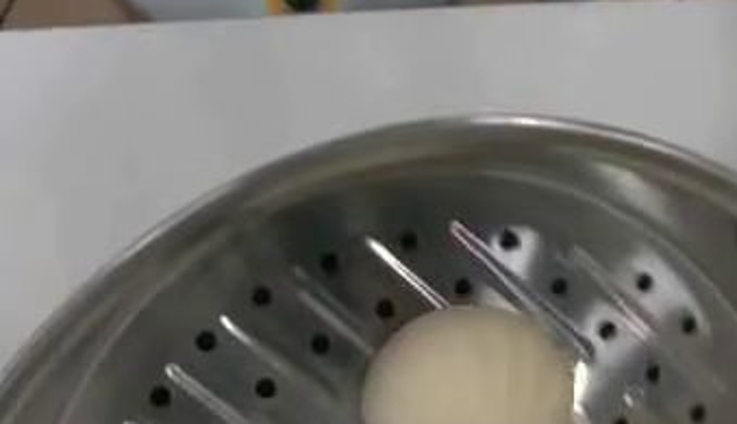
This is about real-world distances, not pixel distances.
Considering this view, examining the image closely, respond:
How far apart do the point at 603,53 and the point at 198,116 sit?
8.86 inches

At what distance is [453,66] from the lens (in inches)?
15.82

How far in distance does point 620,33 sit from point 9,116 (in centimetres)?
32.7

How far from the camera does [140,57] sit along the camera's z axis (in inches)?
15.25

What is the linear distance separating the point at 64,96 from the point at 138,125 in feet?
0.122

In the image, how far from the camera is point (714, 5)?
0.416 m

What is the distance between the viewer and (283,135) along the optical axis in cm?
39.2

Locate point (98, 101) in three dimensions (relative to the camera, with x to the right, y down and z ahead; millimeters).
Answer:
(-134, -54, 385)

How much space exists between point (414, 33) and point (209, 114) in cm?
11.7

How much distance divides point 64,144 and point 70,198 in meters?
0.027

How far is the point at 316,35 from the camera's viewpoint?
396mm

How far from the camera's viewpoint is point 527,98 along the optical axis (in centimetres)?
40.3

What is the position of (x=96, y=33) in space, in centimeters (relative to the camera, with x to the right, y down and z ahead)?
(-13.5, -8.8, 38.7)

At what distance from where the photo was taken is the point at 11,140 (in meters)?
0.380

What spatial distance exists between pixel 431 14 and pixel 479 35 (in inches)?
1.13

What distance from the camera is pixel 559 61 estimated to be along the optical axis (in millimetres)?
407

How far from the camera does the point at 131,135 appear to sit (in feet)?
1.264

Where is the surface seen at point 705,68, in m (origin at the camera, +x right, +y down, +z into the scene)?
(0.198, -0.084, 0.413)
